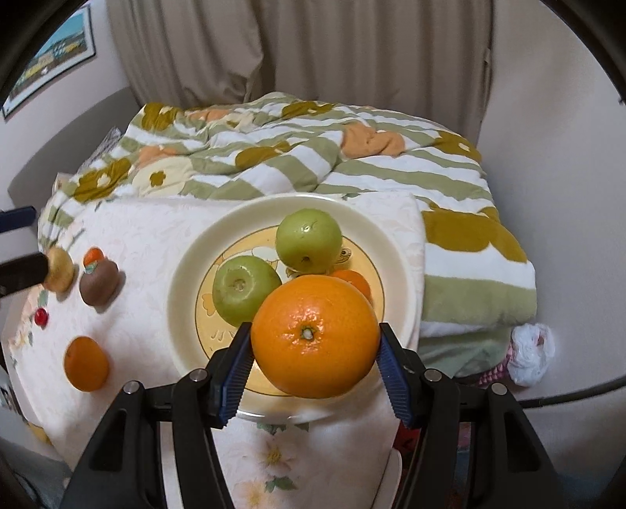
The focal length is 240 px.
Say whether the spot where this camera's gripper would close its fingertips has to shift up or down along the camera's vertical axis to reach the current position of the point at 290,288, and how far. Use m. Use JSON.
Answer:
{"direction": "up", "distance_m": 0.027}

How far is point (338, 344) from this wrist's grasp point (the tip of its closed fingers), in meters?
0.04

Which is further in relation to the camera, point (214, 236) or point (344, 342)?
point (214, 236)

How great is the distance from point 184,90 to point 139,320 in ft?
4.91

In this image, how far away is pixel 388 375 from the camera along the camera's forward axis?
0.282 feet

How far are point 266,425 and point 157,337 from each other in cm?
13.0

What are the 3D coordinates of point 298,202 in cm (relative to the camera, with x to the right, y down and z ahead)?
(-1.5, -6.5, 23.2)

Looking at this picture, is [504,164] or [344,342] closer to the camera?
[344,342]

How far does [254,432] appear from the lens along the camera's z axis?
0.14m

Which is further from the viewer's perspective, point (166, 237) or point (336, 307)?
point (166, 237)

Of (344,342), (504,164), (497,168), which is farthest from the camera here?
(497,168)

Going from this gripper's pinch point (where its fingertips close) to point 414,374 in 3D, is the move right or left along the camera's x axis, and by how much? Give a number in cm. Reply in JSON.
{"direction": "right", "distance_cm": 3.5}

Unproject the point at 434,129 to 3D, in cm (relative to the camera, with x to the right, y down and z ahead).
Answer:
(50.0, -57.2, 78.0)

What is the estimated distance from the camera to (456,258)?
342 millimetres

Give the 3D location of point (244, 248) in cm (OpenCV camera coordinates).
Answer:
(-6.9, -1.9, 23.1)

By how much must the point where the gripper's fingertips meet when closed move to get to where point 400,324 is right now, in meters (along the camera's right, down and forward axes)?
(0.058, 0.003, 0.025)

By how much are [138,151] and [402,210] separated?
1.13 metres

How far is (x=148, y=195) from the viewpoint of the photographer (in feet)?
2.12

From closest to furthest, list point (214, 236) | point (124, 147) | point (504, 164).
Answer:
point (214, 236) → point (504, 164) → point (124, 147)

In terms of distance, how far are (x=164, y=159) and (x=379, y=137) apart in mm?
764

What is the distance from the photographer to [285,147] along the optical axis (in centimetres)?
67.2

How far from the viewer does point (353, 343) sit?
0.290ft

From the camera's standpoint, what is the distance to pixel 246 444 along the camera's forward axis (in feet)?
0.45

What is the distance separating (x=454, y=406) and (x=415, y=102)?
1365 millimetres

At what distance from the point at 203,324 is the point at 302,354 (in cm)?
13.6

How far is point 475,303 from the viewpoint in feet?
1.04

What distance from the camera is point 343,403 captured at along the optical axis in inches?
4.86
